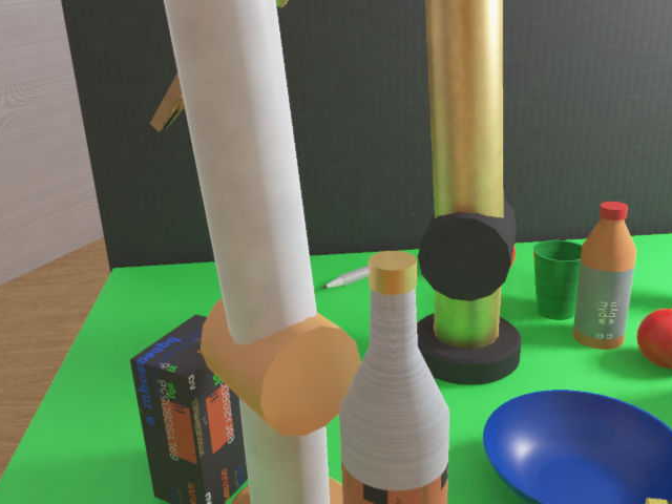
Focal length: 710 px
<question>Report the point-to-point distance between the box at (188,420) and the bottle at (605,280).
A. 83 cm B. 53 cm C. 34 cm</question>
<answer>B</answer>
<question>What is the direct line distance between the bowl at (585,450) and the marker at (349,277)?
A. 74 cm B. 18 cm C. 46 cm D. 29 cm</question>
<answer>C</answer>
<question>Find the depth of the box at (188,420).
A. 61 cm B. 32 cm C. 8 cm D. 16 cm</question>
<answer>A</answer>
